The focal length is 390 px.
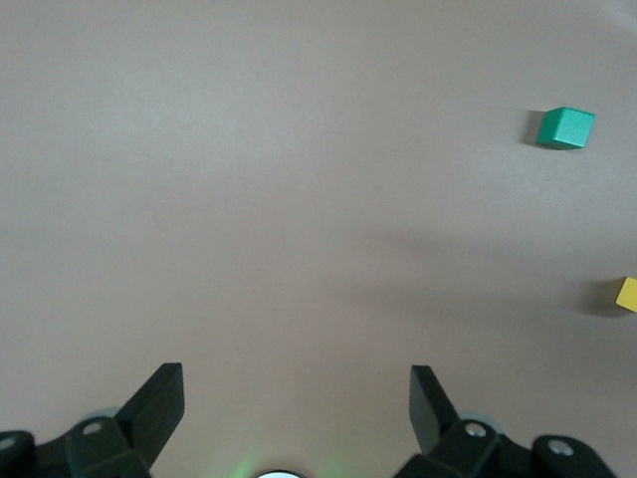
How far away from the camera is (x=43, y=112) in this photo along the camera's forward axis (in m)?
0.616

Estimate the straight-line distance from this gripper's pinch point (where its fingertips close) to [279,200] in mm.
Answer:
491

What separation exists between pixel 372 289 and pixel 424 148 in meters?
0.245

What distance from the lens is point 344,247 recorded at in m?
0.644

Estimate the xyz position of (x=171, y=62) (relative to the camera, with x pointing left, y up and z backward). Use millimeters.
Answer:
(234, 283, -598)

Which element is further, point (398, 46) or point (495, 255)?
point (495, 255)

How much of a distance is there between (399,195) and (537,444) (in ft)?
1.800

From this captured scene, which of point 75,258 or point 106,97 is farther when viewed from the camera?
point 75,258

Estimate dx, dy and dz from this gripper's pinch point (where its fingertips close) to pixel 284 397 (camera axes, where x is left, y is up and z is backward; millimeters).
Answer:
(57, -216, -530)

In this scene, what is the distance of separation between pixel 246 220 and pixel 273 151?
0.395 feet

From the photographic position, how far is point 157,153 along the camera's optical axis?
24.56 inches

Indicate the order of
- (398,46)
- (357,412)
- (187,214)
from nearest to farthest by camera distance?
(398,46) < (187,214) < (357,412)

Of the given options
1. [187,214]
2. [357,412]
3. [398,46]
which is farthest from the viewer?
[357,412]

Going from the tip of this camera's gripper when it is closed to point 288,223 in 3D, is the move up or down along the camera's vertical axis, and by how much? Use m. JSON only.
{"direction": "up", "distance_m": 0.095}

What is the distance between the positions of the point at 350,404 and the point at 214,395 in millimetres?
248

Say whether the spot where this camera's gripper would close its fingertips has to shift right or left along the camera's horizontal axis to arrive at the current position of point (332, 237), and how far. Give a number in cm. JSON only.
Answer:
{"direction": "right", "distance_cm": 3.0}

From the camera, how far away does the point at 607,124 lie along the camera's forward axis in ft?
1.970

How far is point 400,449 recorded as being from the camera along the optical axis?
708 mm

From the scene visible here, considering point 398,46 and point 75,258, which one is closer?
point 398,46

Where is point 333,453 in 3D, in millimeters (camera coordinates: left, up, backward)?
(-23, -390, -712)

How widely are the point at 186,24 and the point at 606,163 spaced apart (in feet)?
2.283

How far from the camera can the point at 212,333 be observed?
67.6 cm

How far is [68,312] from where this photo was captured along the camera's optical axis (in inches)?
26.58

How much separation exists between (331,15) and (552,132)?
0.375 metres

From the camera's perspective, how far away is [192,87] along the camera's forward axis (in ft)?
1.983

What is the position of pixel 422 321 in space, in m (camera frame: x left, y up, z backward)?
(-0.174, -0.134, -0.663)

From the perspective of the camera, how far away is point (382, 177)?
623 millimetres
